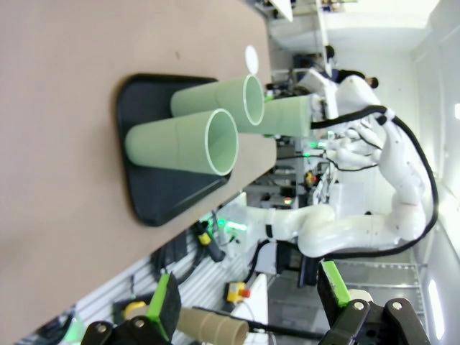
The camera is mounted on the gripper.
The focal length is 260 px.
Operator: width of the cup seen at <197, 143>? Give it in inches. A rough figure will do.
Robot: About 3in.
